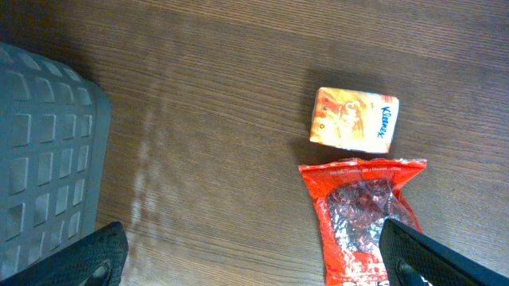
**Question:** side-to-side offset of the red snack bag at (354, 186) from fingertips
I need it in centimeters.
**Answer:** 9.4 cm to the right

**Question:** What's the along-axis gap between the gripper tips and the red snack bag in centimeters?
**Answer:** 13.1 cm

